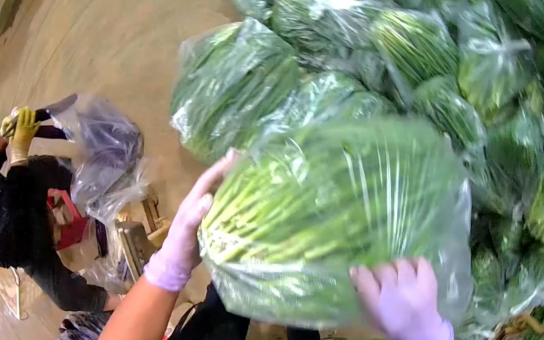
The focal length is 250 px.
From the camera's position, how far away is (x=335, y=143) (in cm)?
27.5

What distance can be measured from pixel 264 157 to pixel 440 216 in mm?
240

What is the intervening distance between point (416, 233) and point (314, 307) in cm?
15.7

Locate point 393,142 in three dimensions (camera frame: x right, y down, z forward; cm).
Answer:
(16.3, -4.0, 30.7)

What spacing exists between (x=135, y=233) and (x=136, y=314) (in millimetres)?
402

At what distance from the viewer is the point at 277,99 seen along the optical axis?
2.133 ft

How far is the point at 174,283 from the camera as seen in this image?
0.869 feet

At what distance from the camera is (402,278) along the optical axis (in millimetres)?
187

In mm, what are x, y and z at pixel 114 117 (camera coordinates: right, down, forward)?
(-611, -226, 830)

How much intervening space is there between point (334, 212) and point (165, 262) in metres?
0.200

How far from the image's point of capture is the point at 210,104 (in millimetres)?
624

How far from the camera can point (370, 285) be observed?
19.8 cm

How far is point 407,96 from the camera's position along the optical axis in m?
0.556

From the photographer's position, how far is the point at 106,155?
0.742 m

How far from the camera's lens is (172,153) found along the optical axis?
0.953 m

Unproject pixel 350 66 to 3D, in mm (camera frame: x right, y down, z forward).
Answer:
(236, -310, 676)
